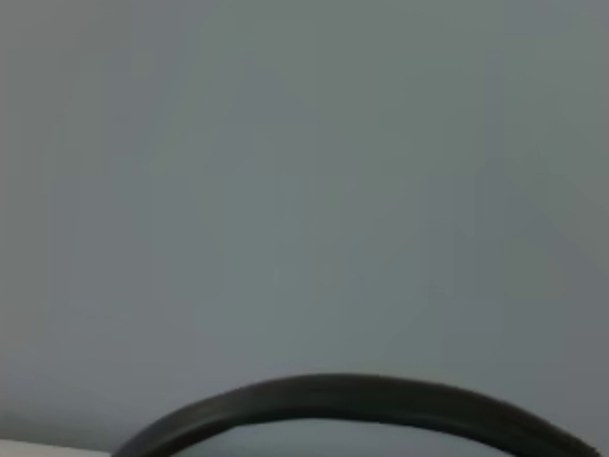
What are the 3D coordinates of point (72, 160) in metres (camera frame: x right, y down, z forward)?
(-0.109, -0.033, 0.569)

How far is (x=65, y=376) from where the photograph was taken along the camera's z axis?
24.06 inches

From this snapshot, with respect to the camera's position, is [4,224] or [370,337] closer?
[370,337]

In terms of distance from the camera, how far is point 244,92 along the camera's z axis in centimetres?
50.7

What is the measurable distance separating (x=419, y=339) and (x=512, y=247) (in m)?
0.062

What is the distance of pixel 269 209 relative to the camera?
0.517 meters

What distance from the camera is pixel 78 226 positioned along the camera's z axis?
0.579m

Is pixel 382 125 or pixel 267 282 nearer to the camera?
pixel 382 125

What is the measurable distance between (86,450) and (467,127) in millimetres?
279

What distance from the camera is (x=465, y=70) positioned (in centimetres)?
44.9

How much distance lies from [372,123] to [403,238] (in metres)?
0.049

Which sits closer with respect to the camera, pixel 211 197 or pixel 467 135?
pixel 467 135

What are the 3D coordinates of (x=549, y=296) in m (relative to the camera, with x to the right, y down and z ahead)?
(0.096, 0.027, 0.459)

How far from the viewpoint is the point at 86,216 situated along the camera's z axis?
22.60 inches

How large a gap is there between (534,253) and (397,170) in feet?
0.214

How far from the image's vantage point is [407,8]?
454 millimetres

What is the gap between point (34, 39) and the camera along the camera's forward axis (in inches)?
22.04

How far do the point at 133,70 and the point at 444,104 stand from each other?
15.4cm

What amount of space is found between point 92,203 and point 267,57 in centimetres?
12.8

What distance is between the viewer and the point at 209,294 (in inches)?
21.60

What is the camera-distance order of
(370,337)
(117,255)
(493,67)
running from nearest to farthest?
1. (493,67)
2. (370,337)
3. (117,255)

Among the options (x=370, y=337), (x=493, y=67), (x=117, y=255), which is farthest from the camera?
(x=117, y=255)

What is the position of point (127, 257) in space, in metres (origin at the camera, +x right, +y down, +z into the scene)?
(-0.083, 0.013, 0.568)
